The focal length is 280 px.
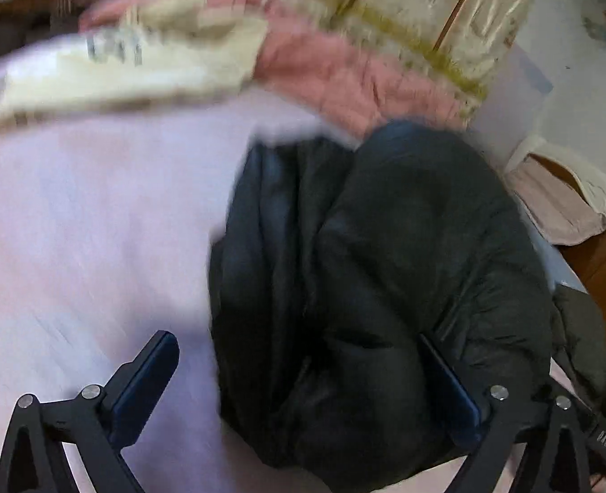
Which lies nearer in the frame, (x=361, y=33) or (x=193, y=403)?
(x=193, y=403)

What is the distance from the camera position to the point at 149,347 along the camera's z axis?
0.280ft

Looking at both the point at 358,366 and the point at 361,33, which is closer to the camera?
the point at 358,366

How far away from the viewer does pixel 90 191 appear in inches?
6.50

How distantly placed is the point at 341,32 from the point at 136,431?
1.330m

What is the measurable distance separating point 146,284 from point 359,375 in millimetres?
129

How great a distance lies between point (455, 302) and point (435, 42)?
1356 millimetres

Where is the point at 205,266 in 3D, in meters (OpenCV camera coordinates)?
(-0.064, 0.013, 0.175)

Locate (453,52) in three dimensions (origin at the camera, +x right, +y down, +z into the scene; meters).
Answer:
(0.710, -0.897, 0.900)

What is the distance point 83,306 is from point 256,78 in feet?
2.055

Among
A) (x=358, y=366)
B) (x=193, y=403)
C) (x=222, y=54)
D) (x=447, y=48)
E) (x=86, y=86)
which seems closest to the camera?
(x=358, y=366)

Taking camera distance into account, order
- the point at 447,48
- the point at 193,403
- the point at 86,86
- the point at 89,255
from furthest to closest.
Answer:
the point at 447,48 → the point at 86,86 → the point at 89,255 → the point at 193,403

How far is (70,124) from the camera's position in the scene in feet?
0.648

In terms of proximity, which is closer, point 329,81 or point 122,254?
point 122,254

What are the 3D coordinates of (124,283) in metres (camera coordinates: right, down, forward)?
(-0.105, 0.021, 0.136)

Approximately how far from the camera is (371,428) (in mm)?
77

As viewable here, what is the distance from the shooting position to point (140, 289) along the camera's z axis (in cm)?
14.1

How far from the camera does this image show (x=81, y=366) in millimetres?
93

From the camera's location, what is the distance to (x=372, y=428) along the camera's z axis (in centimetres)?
7.7

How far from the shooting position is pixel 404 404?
7.8 cm

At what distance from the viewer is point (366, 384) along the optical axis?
84 millimetres

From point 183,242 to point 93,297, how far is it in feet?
0.248

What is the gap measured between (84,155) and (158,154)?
0.076m
